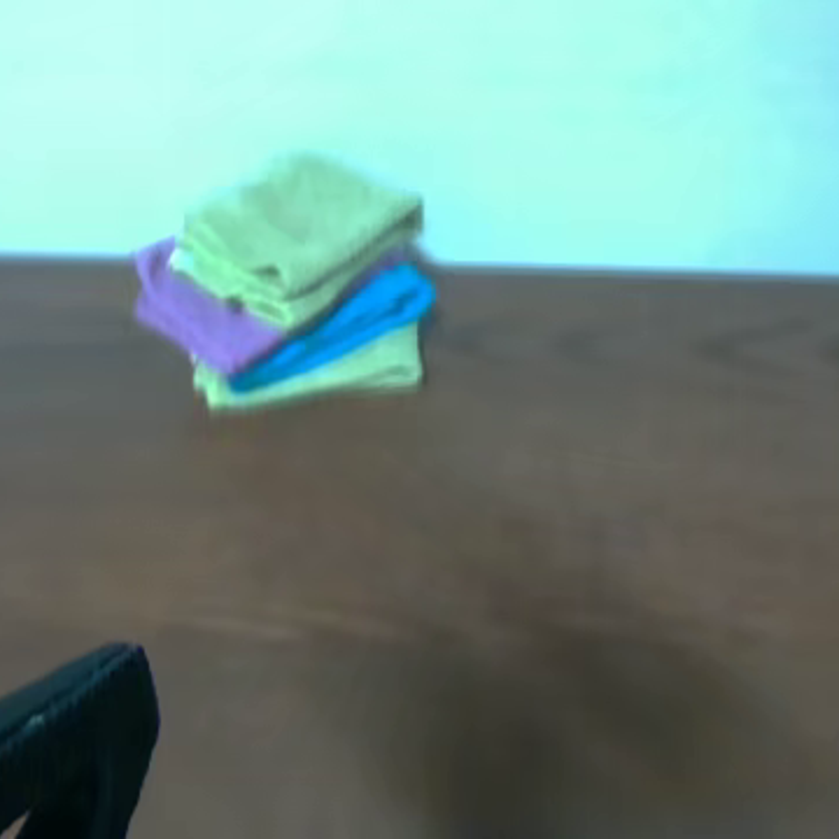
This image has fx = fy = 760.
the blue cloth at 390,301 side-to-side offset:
left 74 mm
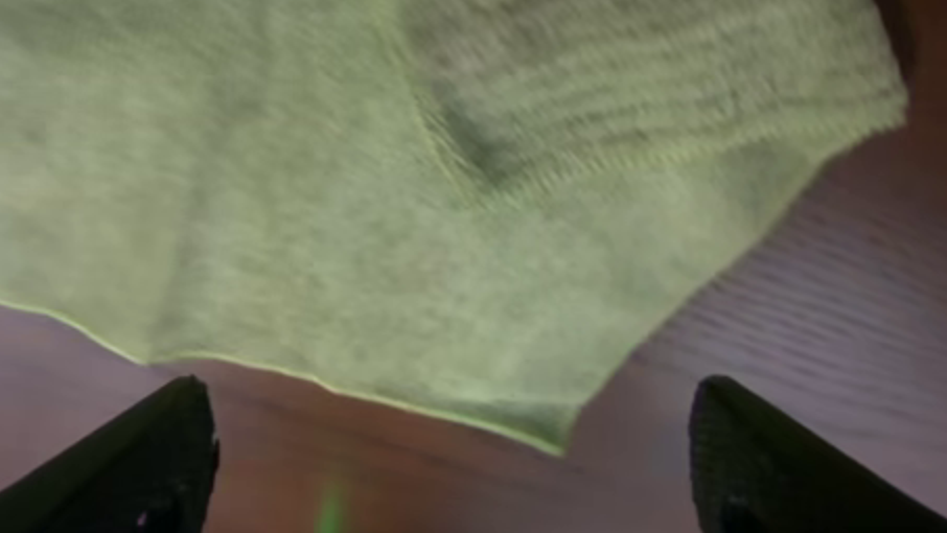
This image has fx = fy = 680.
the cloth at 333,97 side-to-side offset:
left 28 mm
